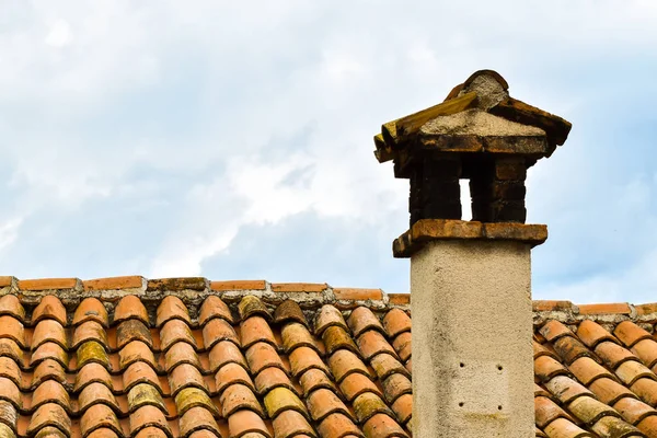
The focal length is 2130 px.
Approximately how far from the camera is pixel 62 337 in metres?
13.7

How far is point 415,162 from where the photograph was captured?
1152cm

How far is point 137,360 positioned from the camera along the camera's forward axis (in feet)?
42.9

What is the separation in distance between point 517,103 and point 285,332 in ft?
10.7

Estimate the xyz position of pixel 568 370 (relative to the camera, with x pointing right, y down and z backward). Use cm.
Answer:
(168, 106, -1484)

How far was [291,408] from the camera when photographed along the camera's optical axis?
40.5ft

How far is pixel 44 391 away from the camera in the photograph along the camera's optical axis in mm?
12336

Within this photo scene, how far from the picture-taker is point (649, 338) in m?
15.9

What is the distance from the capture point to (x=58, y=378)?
12.6 m

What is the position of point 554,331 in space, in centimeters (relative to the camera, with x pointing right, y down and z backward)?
(166, 82, -1564)

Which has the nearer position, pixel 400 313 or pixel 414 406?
pixel 414 406

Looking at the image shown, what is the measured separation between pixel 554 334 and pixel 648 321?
4.24ft

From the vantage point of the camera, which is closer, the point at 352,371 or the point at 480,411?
the point at 480,411

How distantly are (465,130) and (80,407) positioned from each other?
2.76m

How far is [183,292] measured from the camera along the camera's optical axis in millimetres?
14805

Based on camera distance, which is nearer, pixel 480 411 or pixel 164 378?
pixel 480 411

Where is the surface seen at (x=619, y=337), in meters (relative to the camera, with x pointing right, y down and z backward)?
(2.19, 0.89, -16.03)

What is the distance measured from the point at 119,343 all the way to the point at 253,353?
2.81 ft

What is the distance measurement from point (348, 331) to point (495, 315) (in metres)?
3.81

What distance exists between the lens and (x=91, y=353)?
43.3 feet

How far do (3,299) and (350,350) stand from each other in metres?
2.37
